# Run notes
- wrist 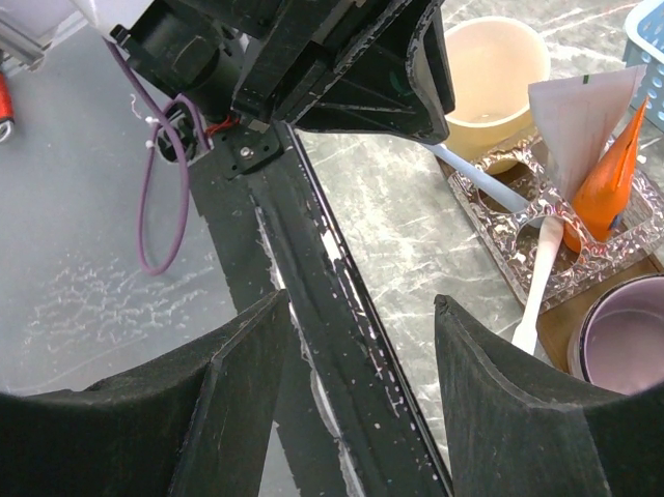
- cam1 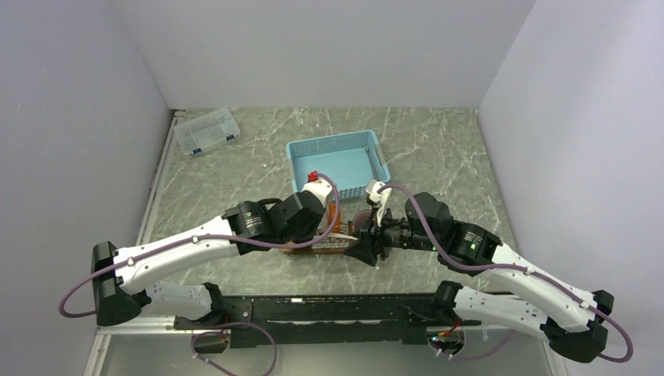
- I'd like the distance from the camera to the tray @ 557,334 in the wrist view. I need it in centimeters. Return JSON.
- {"result_cm": 31.3}
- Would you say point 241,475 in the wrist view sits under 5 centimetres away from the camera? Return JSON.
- {"result": false}
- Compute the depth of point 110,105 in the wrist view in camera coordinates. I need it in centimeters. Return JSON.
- {"result_cm": 59.3}
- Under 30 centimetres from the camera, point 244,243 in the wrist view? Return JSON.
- {"result": false}
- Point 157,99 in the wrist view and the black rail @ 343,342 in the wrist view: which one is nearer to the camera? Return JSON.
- {"result": "black rail @ 343,342 in the wrist view"}
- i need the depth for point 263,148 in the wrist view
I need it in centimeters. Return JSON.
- {"result_cm": 47.9}
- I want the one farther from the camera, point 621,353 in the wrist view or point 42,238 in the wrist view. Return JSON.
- {"result": "point 42,238 in the wrist view"}
